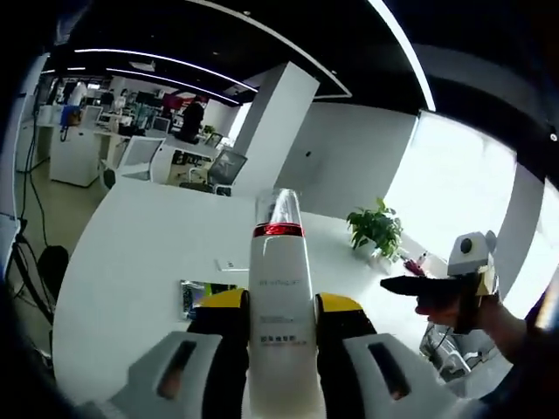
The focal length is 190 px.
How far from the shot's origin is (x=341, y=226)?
1494 millimetres

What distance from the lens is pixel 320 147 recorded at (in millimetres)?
3318

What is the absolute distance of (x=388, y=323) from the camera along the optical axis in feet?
1.639

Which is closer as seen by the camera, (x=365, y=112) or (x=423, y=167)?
(x=423, y=167)

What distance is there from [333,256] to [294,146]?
333.7cm

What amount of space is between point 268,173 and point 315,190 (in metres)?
0.892

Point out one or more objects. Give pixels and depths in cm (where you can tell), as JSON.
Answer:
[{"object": "white table", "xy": [131, 262], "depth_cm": 33.4}, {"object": "tall white bottle", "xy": [279, 305], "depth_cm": 8.6}, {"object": "green packet", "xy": [199, 297]}]

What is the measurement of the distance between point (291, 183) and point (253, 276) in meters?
3.673

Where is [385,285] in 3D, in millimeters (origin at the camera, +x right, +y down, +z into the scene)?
(131, 96, 194)

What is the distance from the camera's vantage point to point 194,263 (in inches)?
18.16

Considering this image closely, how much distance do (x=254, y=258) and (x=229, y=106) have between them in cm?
646.7

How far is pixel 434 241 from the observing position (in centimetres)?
172.6

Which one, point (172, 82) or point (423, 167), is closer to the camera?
point (423, 167)

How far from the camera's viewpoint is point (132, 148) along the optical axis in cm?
104.5

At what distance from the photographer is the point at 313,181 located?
3.324 meters

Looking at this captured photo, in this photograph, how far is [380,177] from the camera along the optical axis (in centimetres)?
240.3

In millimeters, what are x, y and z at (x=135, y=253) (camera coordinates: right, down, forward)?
(-393, 117, 366)

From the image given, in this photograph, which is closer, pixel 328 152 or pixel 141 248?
pixel 141 248
